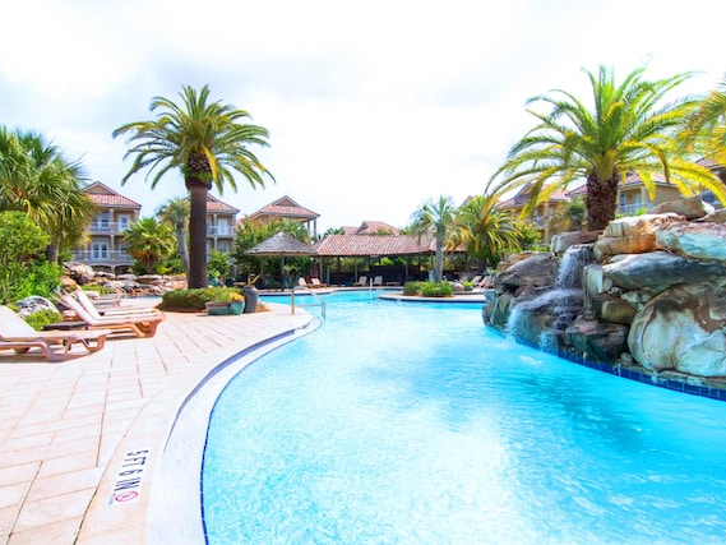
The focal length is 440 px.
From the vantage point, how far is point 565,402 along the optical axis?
614cm

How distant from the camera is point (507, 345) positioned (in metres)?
10.7

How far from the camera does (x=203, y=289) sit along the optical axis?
622 inches

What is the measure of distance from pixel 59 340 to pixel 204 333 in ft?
11.0

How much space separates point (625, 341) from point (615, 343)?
0.55 ft

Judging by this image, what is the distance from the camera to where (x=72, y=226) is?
15071mm

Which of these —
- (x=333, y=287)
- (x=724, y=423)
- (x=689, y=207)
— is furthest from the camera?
(x=333, y=287)

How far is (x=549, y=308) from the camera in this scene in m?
10.4

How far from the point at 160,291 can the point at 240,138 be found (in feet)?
52.8

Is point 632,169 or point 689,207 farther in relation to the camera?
point 632,169

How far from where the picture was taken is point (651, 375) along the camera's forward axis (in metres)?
7.14

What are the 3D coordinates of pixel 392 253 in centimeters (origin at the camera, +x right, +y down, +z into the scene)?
(225, -146, 3391)

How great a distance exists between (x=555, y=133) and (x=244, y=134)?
35.7 feet

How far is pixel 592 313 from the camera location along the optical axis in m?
8.95

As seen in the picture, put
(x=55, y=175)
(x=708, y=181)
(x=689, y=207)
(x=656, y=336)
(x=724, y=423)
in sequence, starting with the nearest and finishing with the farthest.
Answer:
(x=724, y=423) → (x=656, y=336) → (x=689, y=207) → (x=708, y=181) → (x=55, y=175)

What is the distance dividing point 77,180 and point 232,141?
218 inches

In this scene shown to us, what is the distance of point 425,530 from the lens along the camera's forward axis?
314cm

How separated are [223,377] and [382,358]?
339 cm

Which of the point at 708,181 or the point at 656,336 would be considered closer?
the point at 656,336

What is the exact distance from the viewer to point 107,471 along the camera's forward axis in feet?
10.1

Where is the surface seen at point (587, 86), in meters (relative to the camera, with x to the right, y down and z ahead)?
(6.05, -5.02, 11.94)

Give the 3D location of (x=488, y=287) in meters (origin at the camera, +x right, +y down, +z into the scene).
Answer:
(7.24, 0.89, 25.63)

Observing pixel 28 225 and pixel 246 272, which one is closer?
pixel 28 225
